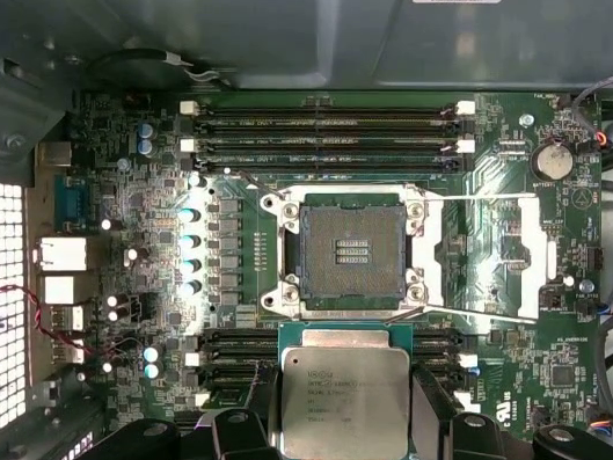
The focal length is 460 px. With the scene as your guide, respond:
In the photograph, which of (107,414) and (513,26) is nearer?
(513,26)

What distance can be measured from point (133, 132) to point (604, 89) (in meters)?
0.270

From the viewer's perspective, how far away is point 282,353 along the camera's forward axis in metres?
0.153

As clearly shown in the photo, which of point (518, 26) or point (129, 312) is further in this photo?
point (129, 312)

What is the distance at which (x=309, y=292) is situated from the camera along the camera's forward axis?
0.260 m

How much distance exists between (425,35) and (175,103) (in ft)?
0.478

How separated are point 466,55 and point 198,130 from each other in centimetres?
14.1

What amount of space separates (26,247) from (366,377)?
7.21 inches

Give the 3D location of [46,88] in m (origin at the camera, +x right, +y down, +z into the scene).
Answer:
(-0.112, -0.061, 0.199)

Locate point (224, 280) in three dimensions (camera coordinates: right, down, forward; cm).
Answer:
(-4.6, 2.8, 25.7)

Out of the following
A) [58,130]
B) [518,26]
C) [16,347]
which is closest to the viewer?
[518,26]

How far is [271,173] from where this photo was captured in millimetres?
260

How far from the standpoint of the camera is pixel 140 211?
10.41 inches

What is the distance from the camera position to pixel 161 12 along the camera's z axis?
6.79 inches

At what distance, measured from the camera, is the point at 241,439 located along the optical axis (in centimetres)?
9.6

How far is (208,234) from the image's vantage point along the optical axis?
26.3 cm

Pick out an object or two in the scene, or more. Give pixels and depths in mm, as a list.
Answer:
- motherboard (128, 231): 265 mm
- cpu (345, 402): 151 mm
- open socket (355, 254): 258 mm

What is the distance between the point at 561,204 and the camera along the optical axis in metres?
0.257
